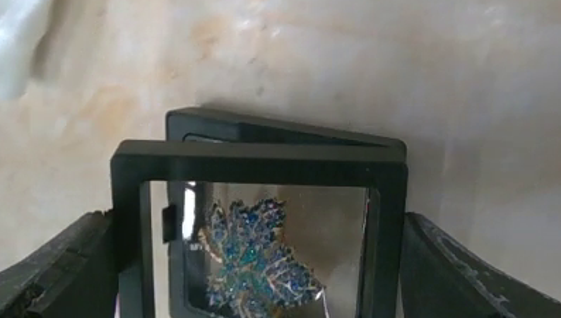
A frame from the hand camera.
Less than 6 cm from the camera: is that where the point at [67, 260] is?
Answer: No
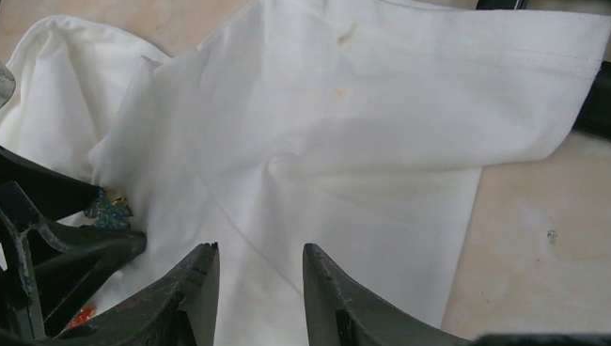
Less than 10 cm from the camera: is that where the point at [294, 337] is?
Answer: No
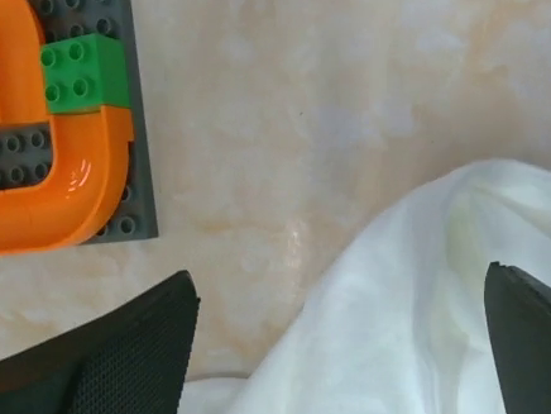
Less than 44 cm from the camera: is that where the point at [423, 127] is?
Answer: Yes
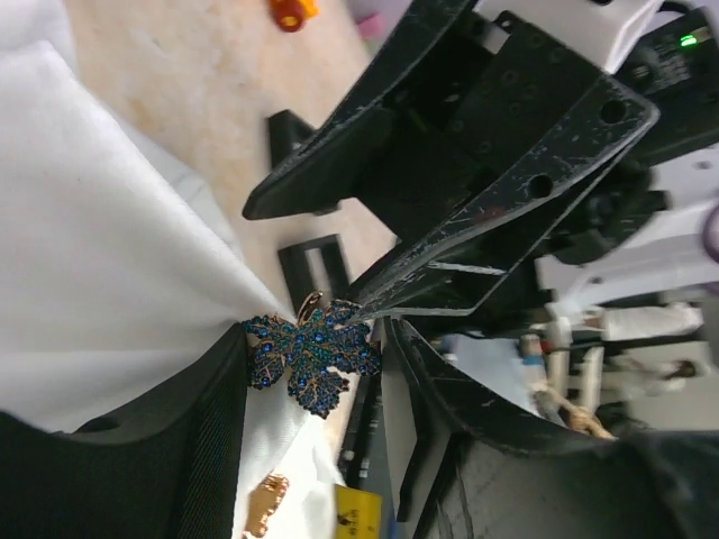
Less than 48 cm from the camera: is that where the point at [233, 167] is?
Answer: Yes
